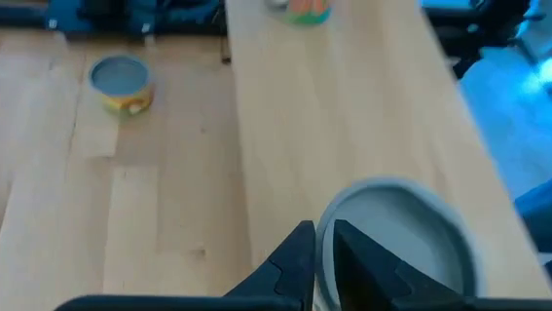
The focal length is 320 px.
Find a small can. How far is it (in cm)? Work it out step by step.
Position in the image: (119, 74)
Endpoints: (107, 56), (140, 110)
Apparent size = √((140 - 107)² + (110 - 56)²) = 63 px
Physical size ≈ 7.4 cm
Depth = focal length × physical size / apparent size = 320 × 7.4 / 63 = 37.6 cm
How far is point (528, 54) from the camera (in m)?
1.964
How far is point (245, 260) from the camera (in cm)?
32.9
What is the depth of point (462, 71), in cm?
55.8
